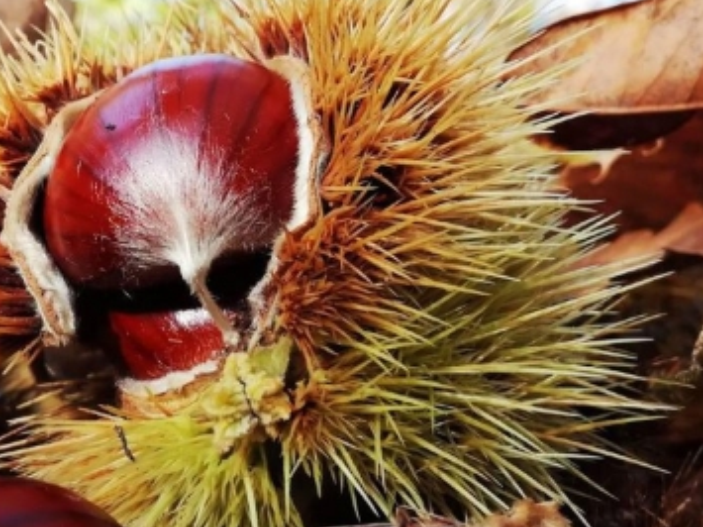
Estimate the dark red chestnut at [165, 207]'s real width, not how big it looks in the image.
[A] 0.8 centimeters
[B] 4.1 centimeters
[C] 2.4 centimeters
[D] 1.3 centimeters
Answer:
C
Longest side of the dark red chestnut at [165, 207] — how long?
[A] 6.0 centimeters
[B] 3.3 centimeters
Answer:
B
